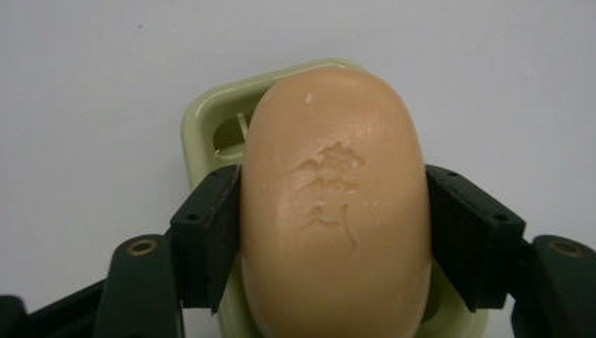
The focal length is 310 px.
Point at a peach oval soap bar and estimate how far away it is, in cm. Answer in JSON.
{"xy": [336, 216], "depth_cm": 7.6}
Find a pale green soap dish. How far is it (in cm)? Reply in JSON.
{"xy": [218, 116], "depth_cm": 13.3}
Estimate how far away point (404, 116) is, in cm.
8.9
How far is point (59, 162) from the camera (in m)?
0.153
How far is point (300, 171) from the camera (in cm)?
7.9
